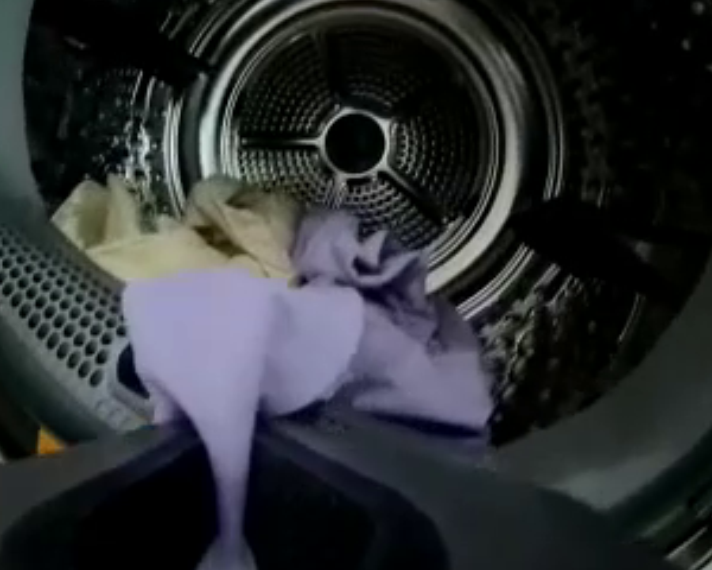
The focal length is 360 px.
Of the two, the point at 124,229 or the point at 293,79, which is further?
the point at 293,79

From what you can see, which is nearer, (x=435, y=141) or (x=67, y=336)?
(x=67, y=336)

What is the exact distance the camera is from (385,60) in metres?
0.524

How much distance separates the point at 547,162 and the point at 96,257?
614 mm

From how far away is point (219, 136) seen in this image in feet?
1.762

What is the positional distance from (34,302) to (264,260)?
0.166 m

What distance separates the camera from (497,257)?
57.4 centimetres

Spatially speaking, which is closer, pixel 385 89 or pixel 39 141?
pixel 39 141

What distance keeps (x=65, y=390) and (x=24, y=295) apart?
5.3 centimetres

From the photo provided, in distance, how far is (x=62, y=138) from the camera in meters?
0.275

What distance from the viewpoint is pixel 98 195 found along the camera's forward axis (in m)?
0.247

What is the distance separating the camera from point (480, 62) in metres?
0.528

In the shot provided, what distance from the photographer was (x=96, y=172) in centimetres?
34.5

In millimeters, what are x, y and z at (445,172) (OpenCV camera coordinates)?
(143, -170, 568)

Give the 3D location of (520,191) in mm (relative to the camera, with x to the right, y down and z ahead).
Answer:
(258, -136, 562)

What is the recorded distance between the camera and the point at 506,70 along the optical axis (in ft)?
1.726

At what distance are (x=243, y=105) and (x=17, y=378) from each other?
54.0 centimetres

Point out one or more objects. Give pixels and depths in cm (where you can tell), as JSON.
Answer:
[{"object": "drum", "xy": [354, 141], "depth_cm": 55.2}, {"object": "purple garment", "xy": [267, 343]}]
